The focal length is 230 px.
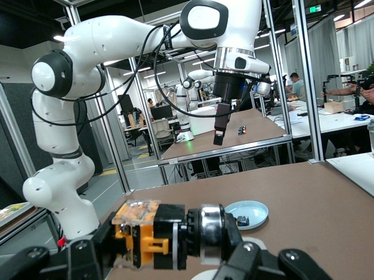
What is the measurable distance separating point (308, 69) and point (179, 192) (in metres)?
0.95

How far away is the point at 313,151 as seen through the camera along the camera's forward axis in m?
1.29

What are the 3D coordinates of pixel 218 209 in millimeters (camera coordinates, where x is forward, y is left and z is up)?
(141, -19, -43)

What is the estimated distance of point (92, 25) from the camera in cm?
55.2

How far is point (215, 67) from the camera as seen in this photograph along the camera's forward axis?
0.55 meters

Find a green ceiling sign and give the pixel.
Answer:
(315, 8)

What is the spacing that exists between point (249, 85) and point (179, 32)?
0.22 metres

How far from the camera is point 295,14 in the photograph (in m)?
1.13

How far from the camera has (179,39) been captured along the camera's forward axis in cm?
57.1

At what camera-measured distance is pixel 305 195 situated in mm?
927

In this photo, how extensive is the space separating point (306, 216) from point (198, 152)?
4.132 feet

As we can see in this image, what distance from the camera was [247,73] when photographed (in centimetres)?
53.4

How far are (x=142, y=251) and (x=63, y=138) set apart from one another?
0.65 m

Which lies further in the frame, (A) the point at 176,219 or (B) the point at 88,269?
(A) the point at 176,219

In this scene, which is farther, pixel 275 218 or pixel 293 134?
pixel 293 134

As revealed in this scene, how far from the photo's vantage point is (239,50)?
517 millimetres

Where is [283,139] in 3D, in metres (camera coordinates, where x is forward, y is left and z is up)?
(1.859, -0.786, 0.010)

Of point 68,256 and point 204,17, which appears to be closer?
point 68,256
